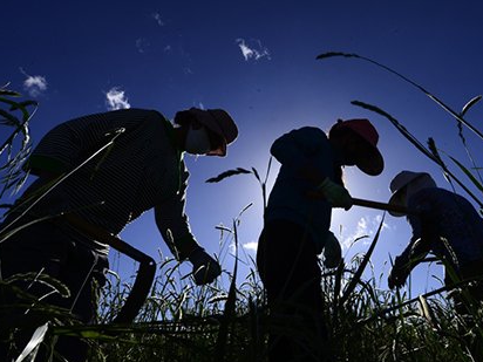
- Estimate the long-sleeved shirt near column 116, row 173's real width, not how big it looks in the image. [cm] A rough figure will do.
- 61 cm
- i wonder if the sun hat near column 212, row 125 is wider than 10 cm
Return a boolean.
- True
- From the camera, how far is the person wearing hat near column 444, row 234, in cm? A rough figure will do.
- 301 cm
- Tell me the distance between the sun hat near column 212, row 125 and the long-sleeved shirt near column 116, row 173. [cm] A rough figure will do.
- 72 cm
- Give me the depth of the long-sleeved shirt near column 116, row 173. [cm] A rough figure will do.
- 243 cm
- depth of the sun hat near column 212, row 125
[cm] A rough figure will do.
- 304 cm
